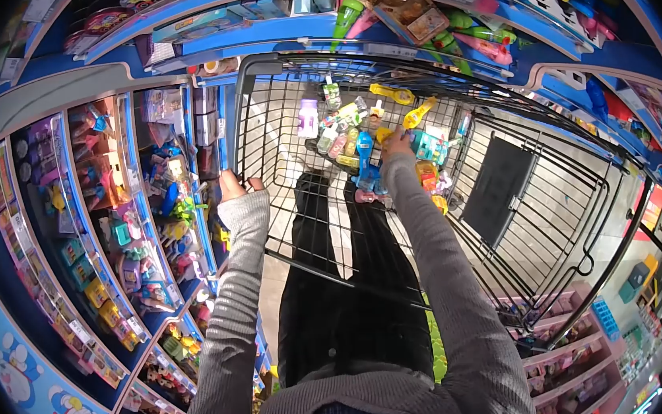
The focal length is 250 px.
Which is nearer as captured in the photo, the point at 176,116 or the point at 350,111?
the point at 350,111

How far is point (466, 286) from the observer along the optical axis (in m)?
0.277

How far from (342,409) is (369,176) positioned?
1.930 feet

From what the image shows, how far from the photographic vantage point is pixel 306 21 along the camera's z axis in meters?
0.379

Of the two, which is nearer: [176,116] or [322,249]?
[176,116]

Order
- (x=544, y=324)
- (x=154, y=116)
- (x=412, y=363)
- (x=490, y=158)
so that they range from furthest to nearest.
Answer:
(x=544, y=324), (x=154, y=116), (x=490, y=158), (x=412, y=363)

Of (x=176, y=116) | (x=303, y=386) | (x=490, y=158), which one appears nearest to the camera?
(x=303, y=386)

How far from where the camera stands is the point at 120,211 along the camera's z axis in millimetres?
571

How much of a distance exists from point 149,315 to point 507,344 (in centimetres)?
121.0

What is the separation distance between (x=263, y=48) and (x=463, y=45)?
0.414 meters

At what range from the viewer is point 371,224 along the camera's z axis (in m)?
0.644

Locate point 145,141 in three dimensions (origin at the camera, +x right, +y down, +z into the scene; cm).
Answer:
(-66.0, -23.3, 66.3)

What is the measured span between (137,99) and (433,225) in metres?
0.875

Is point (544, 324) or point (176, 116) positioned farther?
point (544, 324)

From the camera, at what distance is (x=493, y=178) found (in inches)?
20.76

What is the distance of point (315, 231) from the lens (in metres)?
1.137

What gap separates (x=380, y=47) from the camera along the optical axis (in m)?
0.377

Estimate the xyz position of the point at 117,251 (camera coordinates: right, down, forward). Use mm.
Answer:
(-766, 155, 617)

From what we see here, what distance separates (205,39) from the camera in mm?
397

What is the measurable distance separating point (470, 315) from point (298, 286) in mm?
419

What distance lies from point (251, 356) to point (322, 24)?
23.56 inches

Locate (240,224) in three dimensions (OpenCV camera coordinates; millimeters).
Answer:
(-155, 30, 400)

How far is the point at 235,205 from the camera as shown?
0.389m
